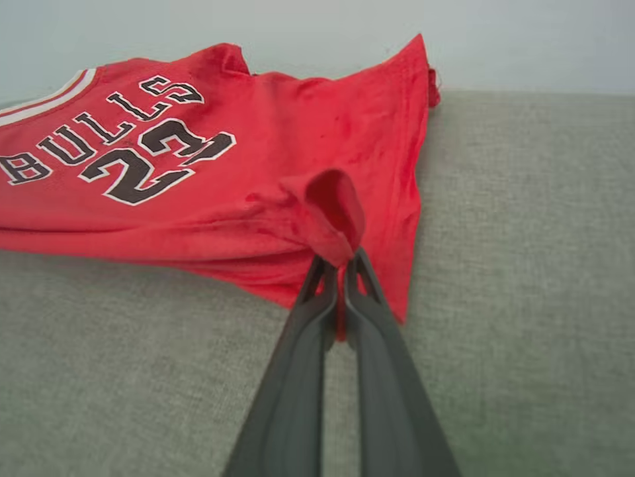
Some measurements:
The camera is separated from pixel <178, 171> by 0.21 m.
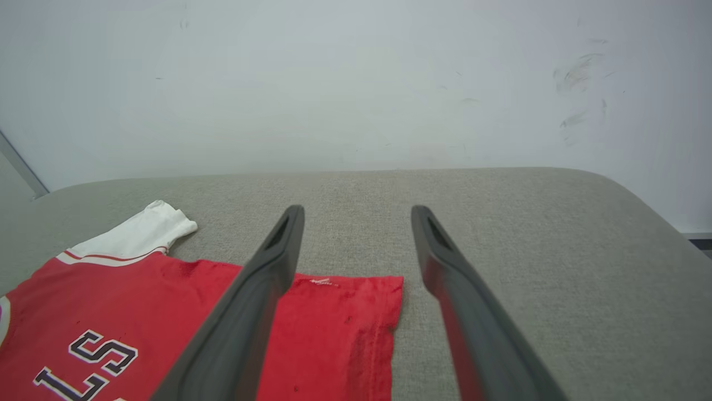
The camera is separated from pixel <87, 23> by 0.53 m.
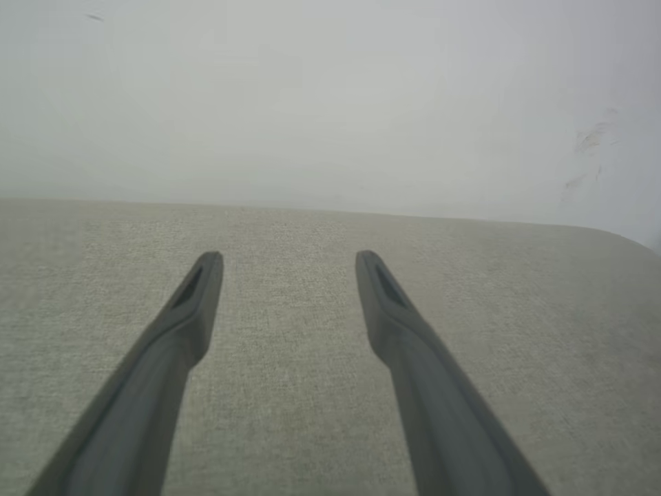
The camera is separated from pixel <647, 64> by 0.60 m.
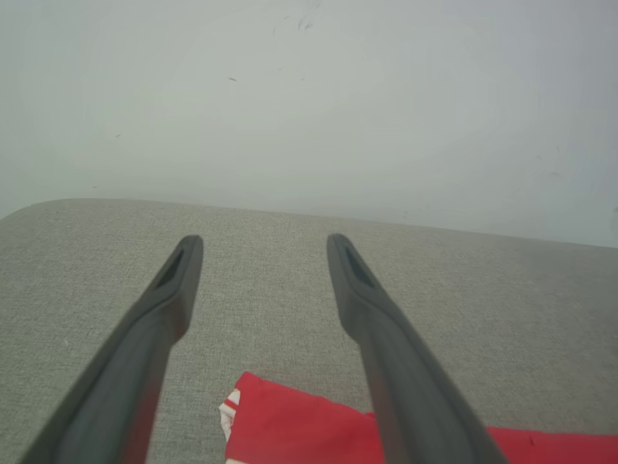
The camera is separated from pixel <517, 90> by 0.56 m.
